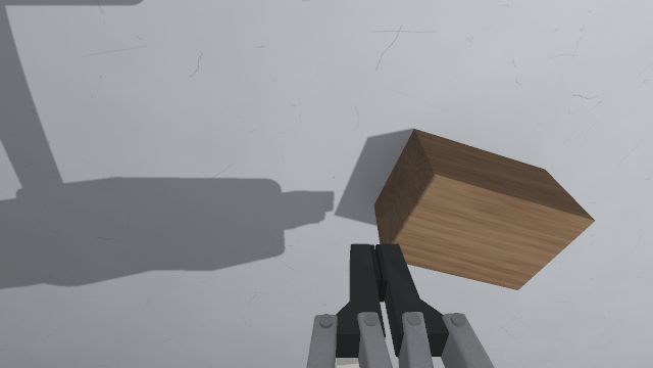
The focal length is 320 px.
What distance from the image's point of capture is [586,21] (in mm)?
133

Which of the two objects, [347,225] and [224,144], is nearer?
[224,144]

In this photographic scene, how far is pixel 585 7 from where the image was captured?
13.0cm

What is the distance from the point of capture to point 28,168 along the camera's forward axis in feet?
0.605

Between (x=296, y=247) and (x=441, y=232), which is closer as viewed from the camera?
(x=441, y=232)

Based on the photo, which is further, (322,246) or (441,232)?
(322,246)

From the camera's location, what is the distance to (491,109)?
157mm

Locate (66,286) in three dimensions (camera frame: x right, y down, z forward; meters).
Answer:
(-0.207, 0.082, 0.251)

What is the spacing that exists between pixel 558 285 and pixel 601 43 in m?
0.177

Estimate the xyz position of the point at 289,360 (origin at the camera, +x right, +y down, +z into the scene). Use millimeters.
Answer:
(-37, 176, 314)

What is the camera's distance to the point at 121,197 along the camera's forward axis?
0.196 m

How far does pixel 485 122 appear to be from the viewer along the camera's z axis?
161mm

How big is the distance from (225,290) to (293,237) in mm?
83

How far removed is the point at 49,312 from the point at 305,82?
0.306 m

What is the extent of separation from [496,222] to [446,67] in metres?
0.074

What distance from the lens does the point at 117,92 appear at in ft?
0.512

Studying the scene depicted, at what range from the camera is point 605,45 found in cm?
13.8
